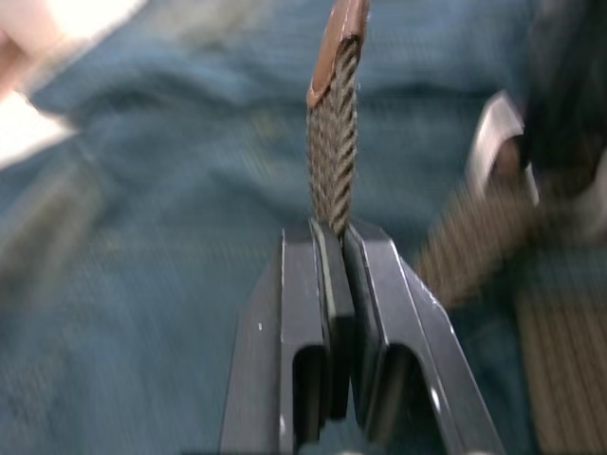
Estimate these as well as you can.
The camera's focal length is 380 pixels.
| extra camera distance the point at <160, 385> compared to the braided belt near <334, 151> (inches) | 3.0 |
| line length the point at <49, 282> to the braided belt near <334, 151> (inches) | 8.1 |
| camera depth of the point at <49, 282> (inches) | 8.5 |
